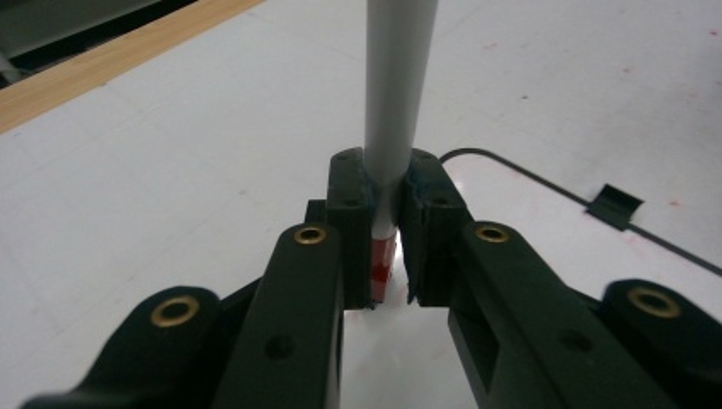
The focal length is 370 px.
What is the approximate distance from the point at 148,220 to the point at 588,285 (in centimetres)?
19.0

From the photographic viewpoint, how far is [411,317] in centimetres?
13.5

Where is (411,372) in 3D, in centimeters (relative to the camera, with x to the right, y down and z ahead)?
(1.7, 5.6, 12.3)

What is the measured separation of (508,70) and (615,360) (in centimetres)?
21.8

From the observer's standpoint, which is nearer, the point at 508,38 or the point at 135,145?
the point at 135,145

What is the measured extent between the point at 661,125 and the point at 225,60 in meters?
0.27

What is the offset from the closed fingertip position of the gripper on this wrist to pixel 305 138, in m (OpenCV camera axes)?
(-0.035, -0.031, 0.094)

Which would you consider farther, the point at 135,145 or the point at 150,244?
the point at 135,145

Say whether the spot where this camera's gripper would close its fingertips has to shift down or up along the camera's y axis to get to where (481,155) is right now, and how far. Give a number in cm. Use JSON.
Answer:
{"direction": "up", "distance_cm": 2.0}

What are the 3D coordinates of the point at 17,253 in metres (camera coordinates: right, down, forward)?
(-0.156, 0.022, 0.167)

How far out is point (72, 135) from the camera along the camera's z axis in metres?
0.22

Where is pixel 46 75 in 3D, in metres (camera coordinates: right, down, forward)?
(-0.249, -0.102, 0.291)

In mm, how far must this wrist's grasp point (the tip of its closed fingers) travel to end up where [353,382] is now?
66

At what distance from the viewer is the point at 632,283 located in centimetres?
6.4

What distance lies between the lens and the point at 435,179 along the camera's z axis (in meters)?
0.09

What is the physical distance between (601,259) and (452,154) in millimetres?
79

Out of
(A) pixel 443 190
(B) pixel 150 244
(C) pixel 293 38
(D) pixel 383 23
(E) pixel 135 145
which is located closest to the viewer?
(D) pixel 383 23

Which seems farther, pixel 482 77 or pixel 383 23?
pixel 482 77

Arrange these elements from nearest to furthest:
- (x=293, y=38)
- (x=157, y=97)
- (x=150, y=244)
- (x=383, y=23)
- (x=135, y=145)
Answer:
(x=383, y=23) < (x=150, y=244) < (x=135, y=145) < (x=157, y=97) < (x=293, y=38)

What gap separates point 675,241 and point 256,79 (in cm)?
23.7

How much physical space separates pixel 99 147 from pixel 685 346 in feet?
0.83

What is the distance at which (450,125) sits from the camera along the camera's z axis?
0.20 metres

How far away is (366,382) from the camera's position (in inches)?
4.82

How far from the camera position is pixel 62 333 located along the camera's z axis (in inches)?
5.61

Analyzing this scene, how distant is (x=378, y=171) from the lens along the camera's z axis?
0.301 ft

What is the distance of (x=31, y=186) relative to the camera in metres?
0.19

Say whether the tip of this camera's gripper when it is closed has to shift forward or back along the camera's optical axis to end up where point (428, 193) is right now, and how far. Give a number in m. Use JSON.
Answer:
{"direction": "back", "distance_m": 0.023}
